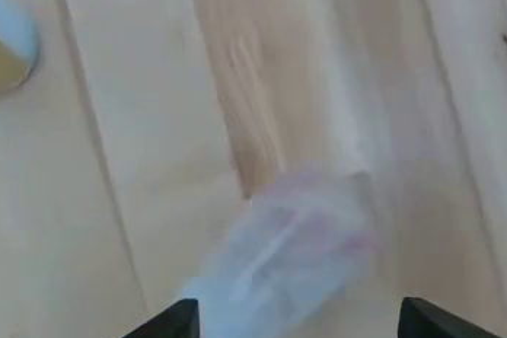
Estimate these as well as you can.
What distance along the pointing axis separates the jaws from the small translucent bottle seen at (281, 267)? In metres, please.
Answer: 0.052
